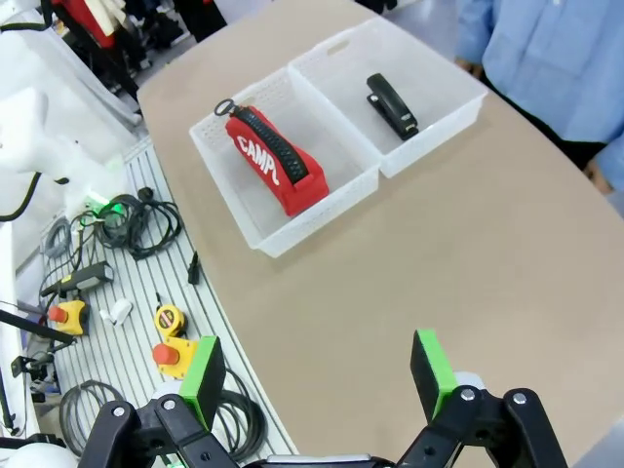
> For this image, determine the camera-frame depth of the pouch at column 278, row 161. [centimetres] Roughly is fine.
48 cm
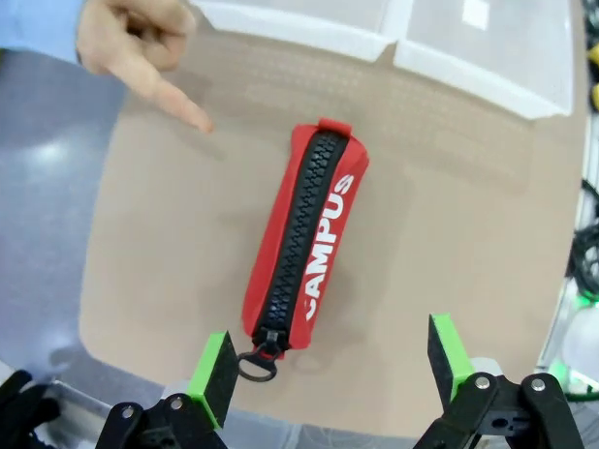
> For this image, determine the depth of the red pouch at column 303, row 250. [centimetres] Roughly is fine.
27 cm
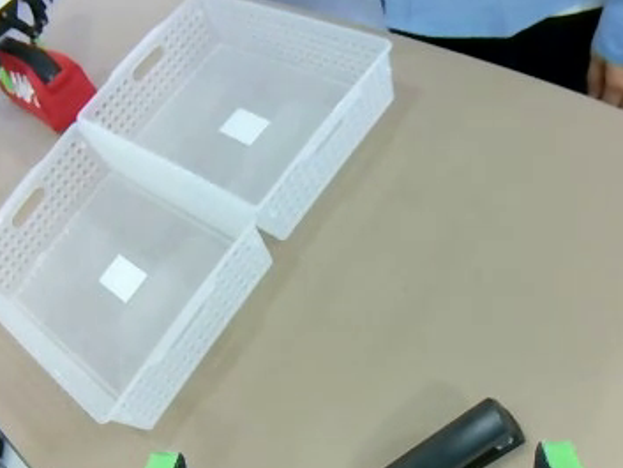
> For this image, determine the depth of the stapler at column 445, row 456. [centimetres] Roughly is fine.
41 cm
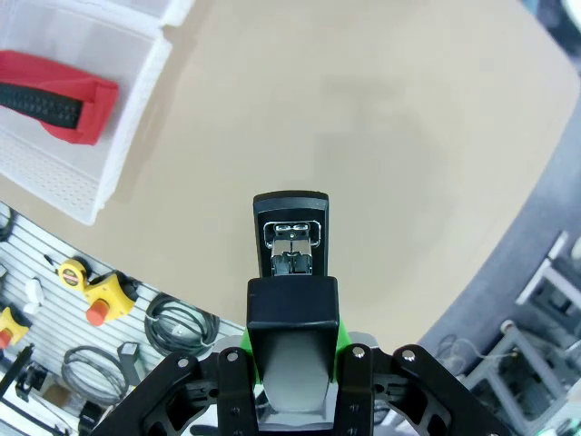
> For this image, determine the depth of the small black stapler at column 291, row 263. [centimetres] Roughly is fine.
13 cm
